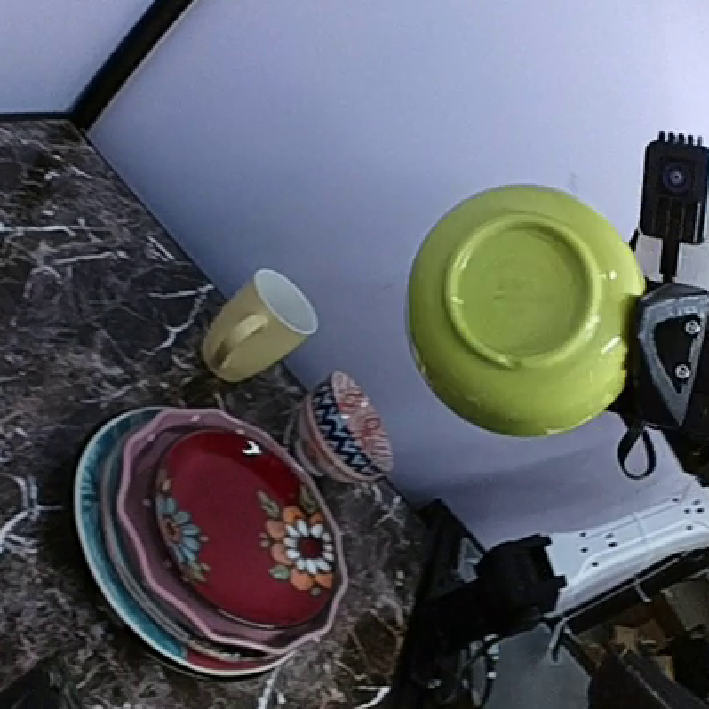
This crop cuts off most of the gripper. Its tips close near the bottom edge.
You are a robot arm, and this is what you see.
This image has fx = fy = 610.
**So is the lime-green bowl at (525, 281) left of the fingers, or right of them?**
Right for the lime-green bowl at (525, 281).

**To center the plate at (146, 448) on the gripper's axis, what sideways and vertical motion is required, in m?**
Move the gripper 0.125 metres left and 0.124 metres down.

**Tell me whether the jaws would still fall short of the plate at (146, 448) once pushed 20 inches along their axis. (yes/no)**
no

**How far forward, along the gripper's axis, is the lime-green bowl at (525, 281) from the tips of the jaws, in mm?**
The lime-green bowl at (525, 281): 148 millimetres.

